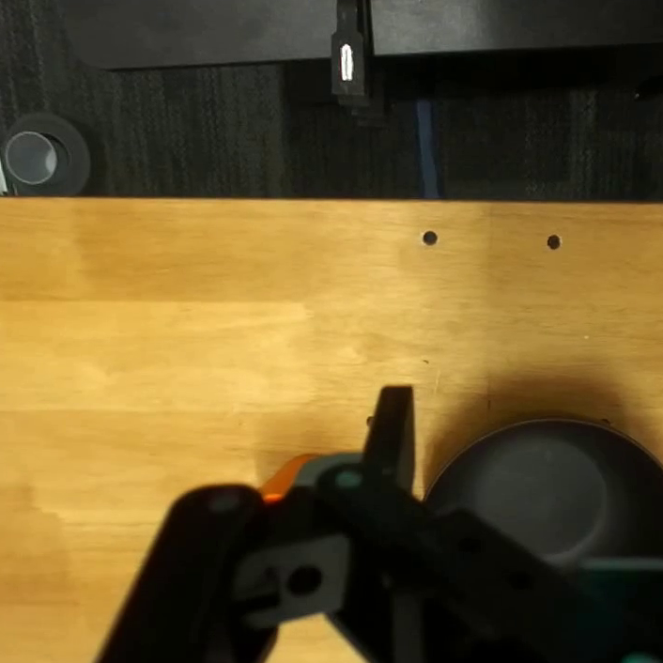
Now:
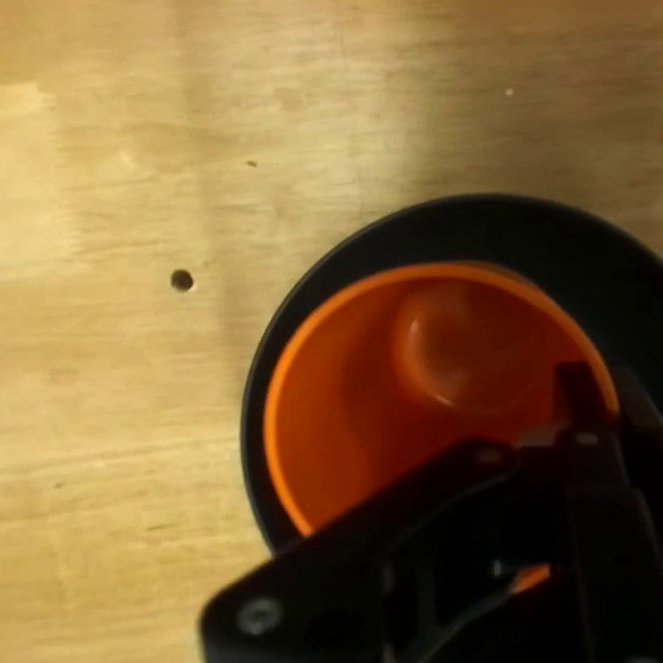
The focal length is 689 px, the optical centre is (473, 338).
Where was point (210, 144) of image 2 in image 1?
[402, 347]
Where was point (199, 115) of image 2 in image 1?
[398, 331]
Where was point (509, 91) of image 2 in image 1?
[586, 336]
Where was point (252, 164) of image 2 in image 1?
[426, 361]
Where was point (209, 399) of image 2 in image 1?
hidden
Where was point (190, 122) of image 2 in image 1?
[392, 334]
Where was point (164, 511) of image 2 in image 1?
hidden
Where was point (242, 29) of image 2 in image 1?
[431, 285]
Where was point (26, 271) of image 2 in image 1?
[280, 408]
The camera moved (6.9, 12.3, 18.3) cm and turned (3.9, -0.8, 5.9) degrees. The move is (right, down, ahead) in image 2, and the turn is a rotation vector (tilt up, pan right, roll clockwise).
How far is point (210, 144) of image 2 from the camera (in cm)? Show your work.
Same point in image 1: (402, 347)
Lens distortion: small
Without the rotation = (402, 347) rotated by (-3.9, 0.8, -5.9) degrees = (415, 401)
Disparity in y = 401 − 144 = 257 px
Pixels from centre = 401 − 338 = 63 px
Depth = (focal length × move down − pixels from centre × move ahead) / disparity = (689 × 12.3 − 63 × 18.3) / 257 = (8474.7 − 1152.9) / 257 = 7321.8 / 257 = 28.5 cm
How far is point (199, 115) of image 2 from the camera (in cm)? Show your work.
Same point in image 1: (398, 331)
Lens distortion: small
Without the rotation = (398, 331) rotated by (-3.9, 0.8, -5.9) degrees = (410, 385)
Disparity in y = 385 − 115 = 270 px
Pixels from centre = 385 − 338 = 47 px
Depth = (focal length × move down − pixels from centre × move ahead) / disparity = (689 × 12.3 − 47 × 18.3) / 270 = (8474.7 − 860.1) / 270 = 7614.6 / 270 = 28.2 cm
